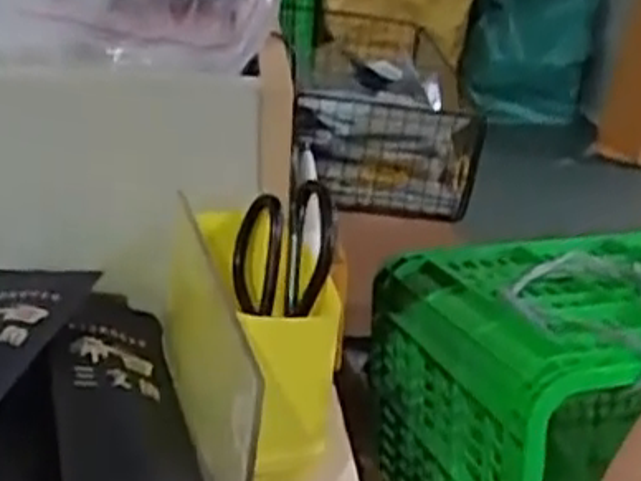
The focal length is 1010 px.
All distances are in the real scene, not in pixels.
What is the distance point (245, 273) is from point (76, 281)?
10.4 centimetres

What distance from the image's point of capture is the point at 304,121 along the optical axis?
0.767 meters

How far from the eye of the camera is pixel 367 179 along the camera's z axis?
741 mm

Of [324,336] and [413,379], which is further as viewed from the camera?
[413,379]

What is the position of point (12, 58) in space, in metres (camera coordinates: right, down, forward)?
(-0.175, -0.104, 0.584)

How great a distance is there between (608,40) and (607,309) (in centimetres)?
191.9

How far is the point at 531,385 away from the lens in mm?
689

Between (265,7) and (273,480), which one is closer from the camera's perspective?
(273,480)

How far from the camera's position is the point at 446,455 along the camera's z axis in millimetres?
809

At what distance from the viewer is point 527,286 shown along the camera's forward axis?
2.867 feet

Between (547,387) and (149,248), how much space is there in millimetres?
278

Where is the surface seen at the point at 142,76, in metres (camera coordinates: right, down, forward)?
(-0.099, -0.091, 0.568)

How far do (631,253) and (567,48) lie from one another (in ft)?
6.286

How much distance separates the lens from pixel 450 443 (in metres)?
0.803

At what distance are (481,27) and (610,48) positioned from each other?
1.352 feet

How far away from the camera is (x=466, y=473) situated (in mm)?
783

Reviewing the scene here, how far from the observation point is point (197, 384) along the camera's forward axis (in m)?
0.543

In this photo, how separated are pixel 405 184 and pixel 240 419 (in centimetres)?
35.3

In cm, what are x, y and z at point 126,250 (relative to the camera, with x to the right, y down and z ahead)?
(-11.6, 0.6, 61.1)

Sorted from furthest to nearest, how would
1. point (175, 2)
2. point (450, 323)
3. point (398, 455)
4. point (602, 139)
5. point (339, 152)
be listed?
1. point (602, 139)
2. point (398, 455)
3. point (450, 323)
4. point (339, 152)
5. point (175, 2)

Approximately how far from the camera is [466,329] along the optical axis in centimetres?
79.5

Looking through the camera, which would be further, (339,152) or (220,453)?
(339,152)

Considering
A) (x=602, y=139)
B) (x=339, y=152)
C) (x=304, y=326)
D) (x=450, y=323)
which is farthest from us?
(x=602, y=139)
